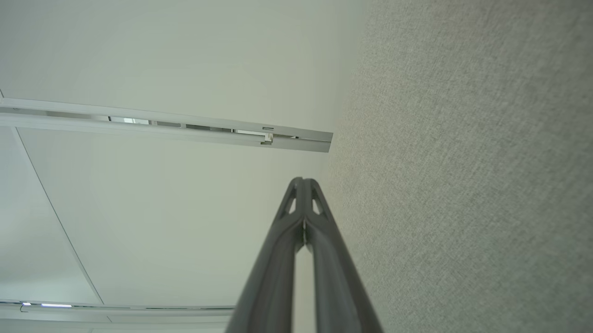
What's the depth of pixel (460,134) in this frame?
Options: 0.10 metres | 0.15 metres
0.15 metres
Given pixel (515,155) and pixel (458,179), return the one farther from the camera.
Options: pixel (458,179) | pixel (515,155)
pixel (458,179)
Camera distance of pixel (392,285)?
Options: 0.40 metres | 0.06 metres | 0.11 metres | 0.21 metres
0.21 metres
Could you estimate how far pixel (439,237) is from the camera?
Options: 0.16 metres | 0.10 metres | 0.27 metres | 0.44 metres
0.16 metres
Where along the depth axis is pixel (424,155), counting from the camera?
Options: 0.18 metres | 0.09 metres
0.18 metres
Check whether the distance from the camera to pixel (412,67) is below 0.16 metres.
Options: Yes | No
No
